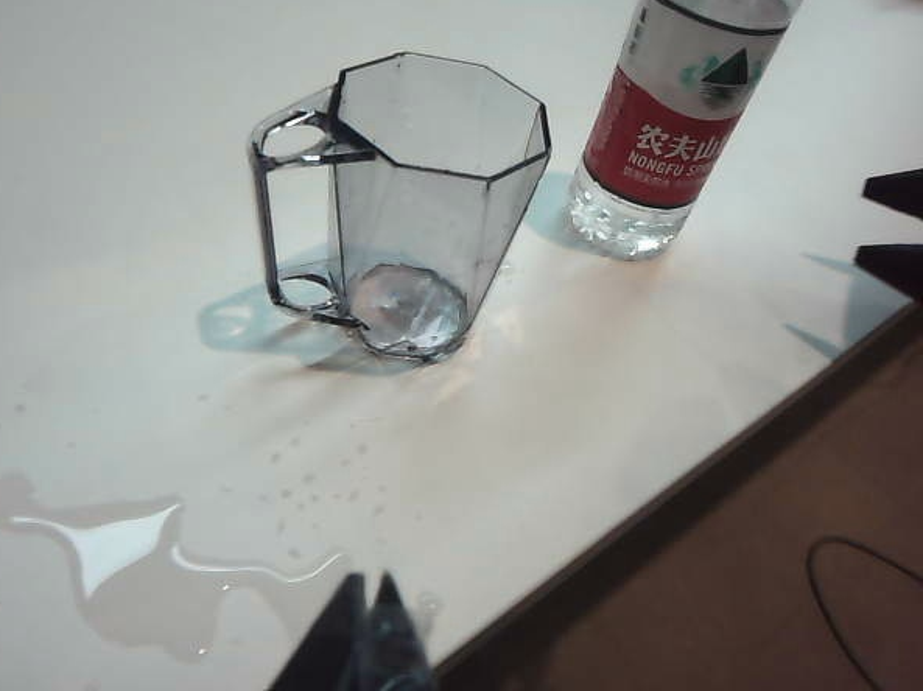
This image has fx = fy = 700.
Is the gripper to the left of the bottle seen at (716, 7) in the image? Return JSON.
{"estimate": true}
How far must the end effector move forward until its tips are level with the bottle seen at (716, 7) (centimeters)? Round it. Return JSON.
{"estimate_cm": 24}
